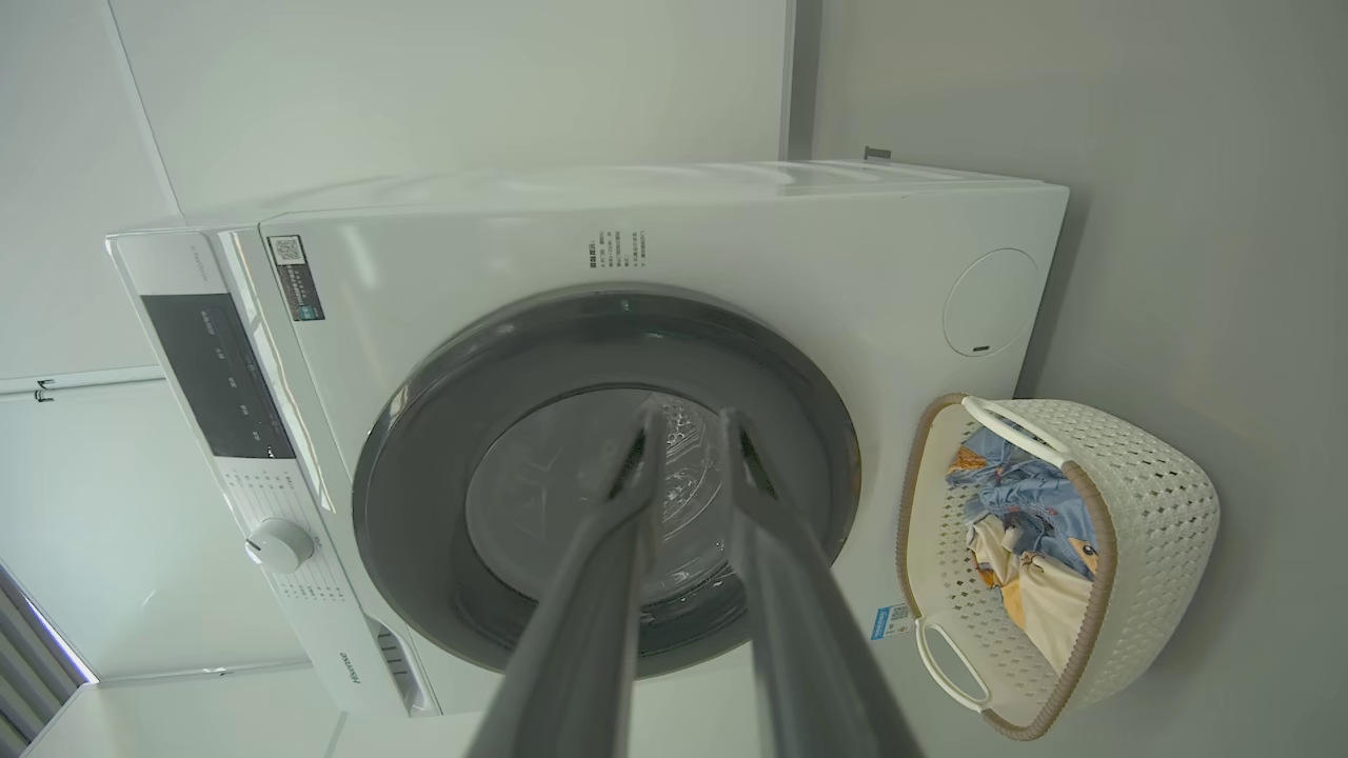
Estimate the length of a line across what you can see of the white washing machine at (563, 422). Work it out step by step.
Real size ≈ 76.2 cm
Edges: (218, 478), (1025, 349)
Size in pixels = √((1025 - 218)² + (478 - 349)²) = 817 px
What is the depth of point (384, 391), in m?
0.428
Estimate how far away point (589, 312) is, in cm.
38.1
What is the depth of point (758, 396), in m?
0.452
